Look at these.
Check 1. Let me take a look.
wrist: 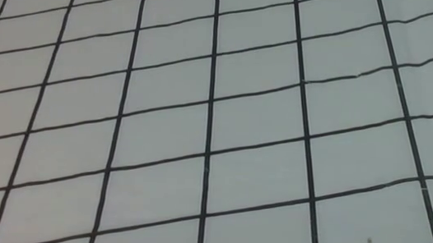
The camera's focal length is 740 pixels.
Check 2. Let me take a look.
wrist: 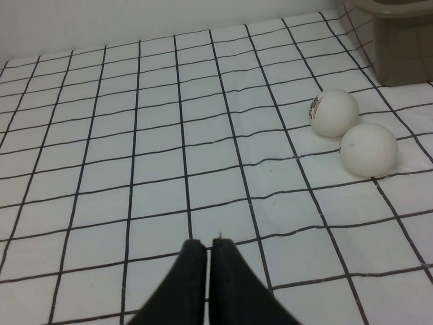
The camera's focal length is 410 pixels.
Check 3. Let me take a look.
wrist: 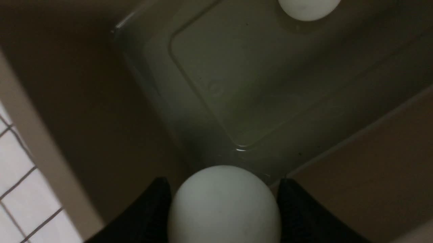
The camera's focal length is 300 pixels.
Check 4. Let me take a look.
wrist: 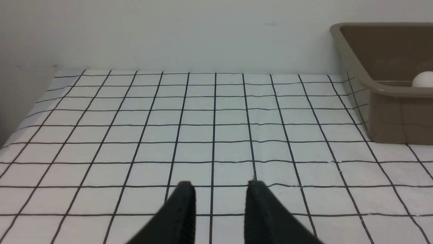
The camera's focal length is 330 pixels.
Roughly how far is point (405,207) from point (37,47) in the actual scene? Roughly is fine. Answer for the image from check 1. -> 257 millimetres.
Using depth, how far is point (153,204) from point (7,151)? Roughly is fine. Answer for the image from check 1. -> 96 millimetres.
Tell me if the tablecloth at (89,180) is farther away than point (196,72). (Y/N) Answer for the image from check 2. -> N.
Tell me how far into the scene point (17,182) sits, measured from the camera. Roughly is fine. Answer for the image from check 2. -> 375 millimetres.
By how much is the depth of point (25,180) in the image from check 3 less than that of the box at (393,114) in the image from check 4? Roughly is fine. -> 132 millimetres.
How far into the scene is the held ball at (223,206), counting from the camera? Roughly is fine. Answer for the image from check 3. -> 94 millimetres.
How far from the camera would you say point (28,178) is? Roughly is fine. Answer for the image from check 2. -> 377 millimetres.
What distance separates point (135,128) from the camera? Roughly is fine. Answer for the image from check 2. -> 417 millimetres.
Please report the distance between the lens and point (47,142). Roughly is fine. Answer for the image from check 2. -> 416 millimetres.
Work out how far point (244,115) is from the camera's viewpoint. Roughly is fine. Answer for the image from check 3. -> 228 millimetres.
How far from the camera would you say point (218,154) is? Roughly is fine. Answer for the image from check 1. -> 363 millimetres.
